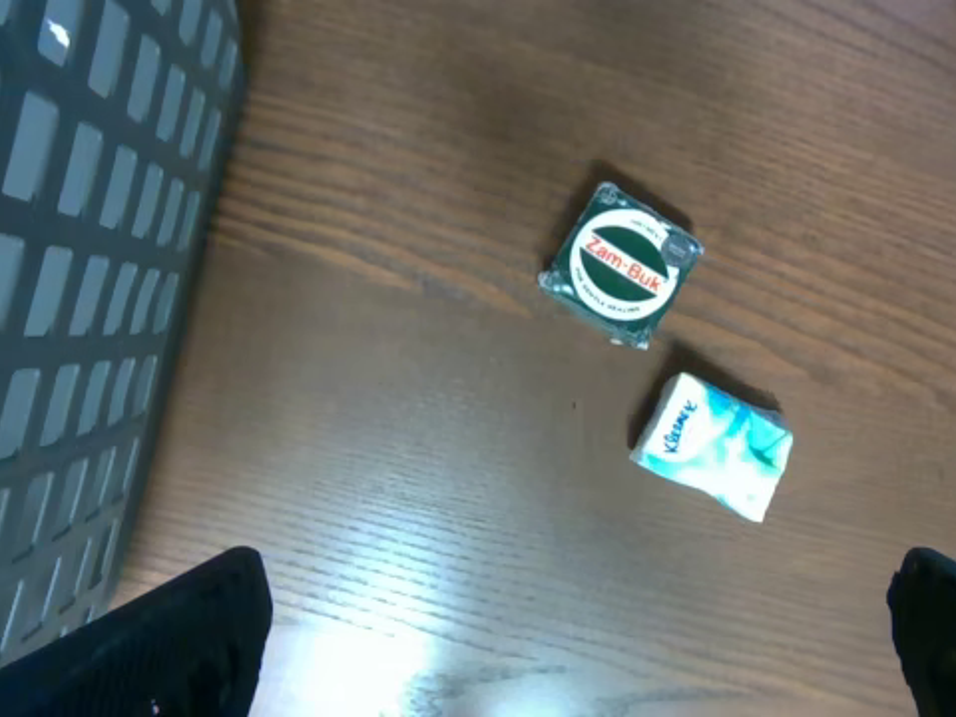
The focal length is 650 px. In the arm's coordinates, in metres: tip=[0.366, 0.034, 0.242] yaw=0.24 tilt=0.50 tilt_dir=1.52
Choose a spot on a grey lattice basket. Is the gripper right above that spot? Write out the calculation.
Grey lattice basket: at (88, 86)
Where the gripper would land: (499, 431)
Offset right in the image ≈ -0.120 m
Offset up in the image ≈ 0.110 m
Image right, in the arm's axes = (cos(yaw), sin(yaw)) = (cos(0.24), sin(0.24)) = (0.971, 0.238)
Image up, in the arm's axes = (-sin(yaw), cos(yaw)) = (-0.238, 0.971)
Move = offset right × image right + offset up × image up = -0.120 × (0.971, 0.238) + 0.110 × (-0.238, 0.971) = (-0.143, 0.078) m
Goal = tip + move = (0.366, 0.034) + (-0.143, 0.078) = (0.223, 0.112) m
Length of the move = √((-0.143)² + 0.078²) = 0.163 m
Lined up (within 0.02 m)? 0.163 ≥ 0.02, so no
